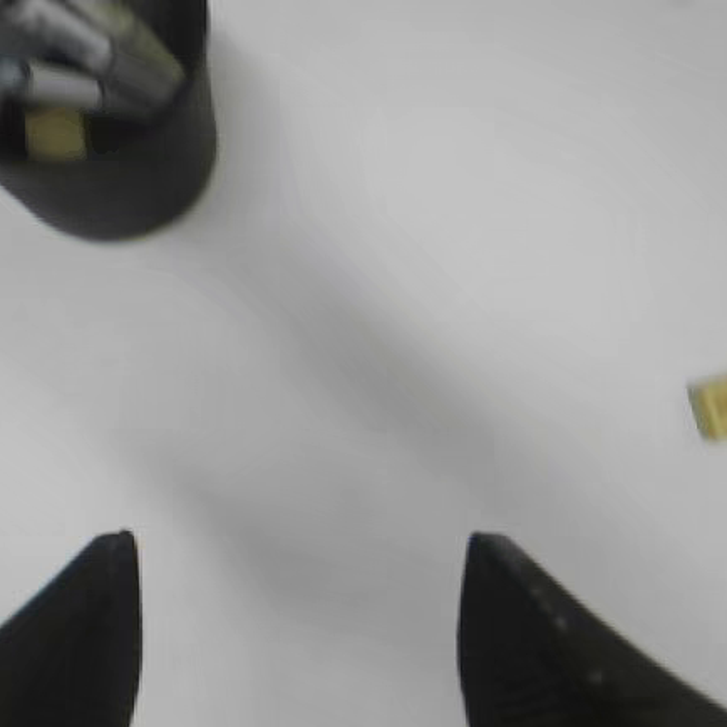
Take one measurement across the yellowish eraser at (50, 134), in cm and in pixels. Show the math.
True span ≈ 1.9 cm
Opposite edges: (25, 134), (86, 134)
Span in the image = 86 − 25 = 61 px
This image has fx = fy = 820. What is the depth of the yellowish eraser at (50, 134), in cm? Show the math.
Distance = focal length × true span / span in the image = 820 × 1.9 / 61 = 25.5 cm
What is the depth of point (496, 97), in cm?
30.8
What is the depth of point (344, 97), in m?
0.31
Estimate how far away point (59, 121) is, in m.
0.27
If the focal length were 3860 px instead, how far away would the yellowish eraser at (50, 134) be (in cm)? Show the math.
Distance = focal length × true span / span in the image = 3860 × 1.9 / 61 = 120.2 cm
